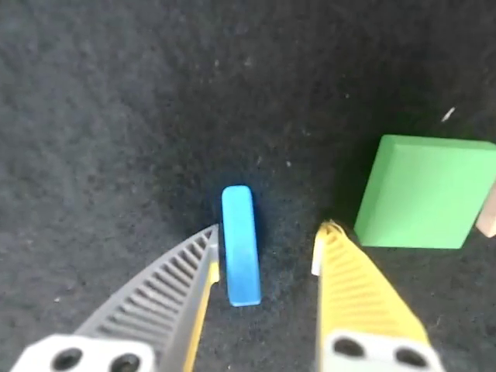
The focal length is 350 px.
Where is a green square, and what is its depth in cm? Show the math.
Pixel: (422, 194)
Edges: (365, 189), (486, 198)
Apparent span = sqrt((486 - 365)^2 + (198 - 189)^2) = 121 px
Real span: about 3.6 cm
Depth = focal length * real span / apparent span = 350 * 3.6 / 121 = 10.4 cm
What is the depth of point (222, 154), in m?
0.099
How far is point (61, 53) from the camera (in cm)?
8.3
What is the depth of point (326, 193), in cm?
10.8
